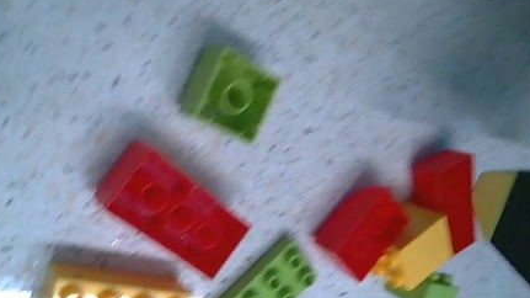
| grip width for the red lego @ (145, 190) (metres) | 0.030 |
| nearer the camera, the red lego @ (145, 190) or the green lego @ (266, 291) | red lego |
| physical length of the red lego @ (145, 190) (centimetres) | 6.6 |
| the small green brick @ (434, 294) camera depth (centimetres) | 29.6 |
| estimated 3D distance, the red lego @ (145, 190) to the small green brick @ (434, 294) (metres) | 0.199 |
